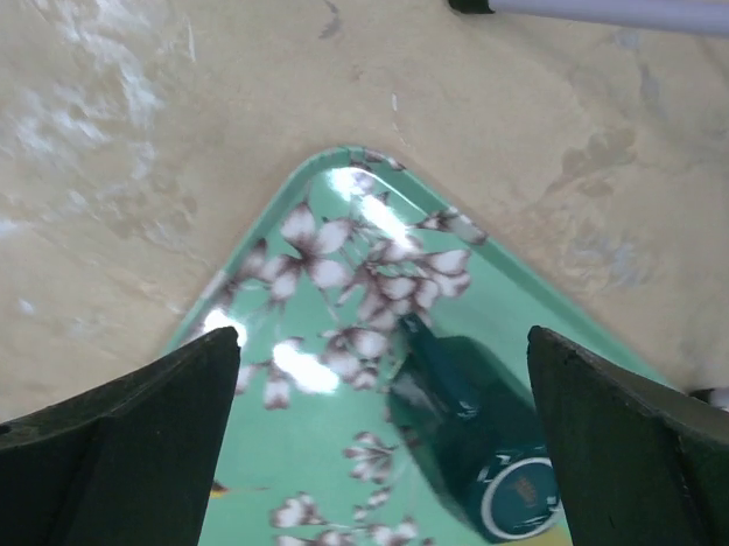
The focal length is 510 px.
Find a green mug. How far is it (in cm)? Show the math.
Position in the image: (464, 411)
Edges: (430, 455), (518, 393)
Apparent span = √((518 − 430)² + (455 − 393)²) = 108 px
Physical span ≈ 6.2 cm
Distance from the camera = focal length × physical span ÷ apparent span = 510 × 6.2 ÷ 108 = 29.3 cm
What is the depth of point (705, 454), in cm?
6.4
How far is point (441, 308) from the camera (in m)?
0.336
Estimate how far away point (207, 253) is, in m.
0.293
